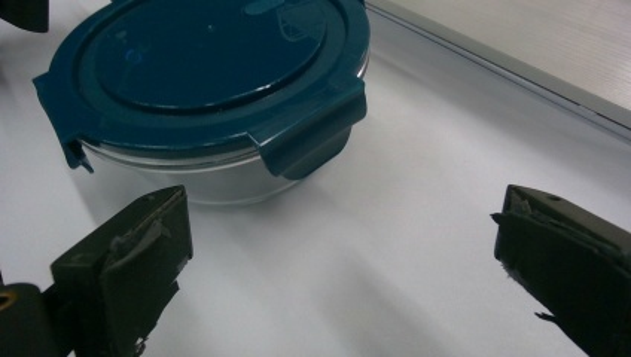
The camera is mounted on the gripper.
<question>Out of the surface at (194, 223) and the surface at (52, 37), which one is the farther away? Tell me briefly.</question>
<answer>Farther: the surface at (52, 37)</answer>
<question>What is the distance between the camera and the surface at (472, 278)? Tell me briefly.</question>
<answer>Close to 14.7 centimeters.</answer>
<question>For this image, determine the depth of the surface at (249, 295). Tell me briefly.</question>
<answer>14.8 centimeters from the camera.</answer>
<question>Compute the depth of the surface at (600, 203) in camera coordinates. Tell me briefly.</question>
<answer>Depth: 16.5 centimeters.</answer>
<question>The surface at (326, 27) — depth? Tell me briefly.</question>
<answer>Roughly 14.8 centimeters.</answer>
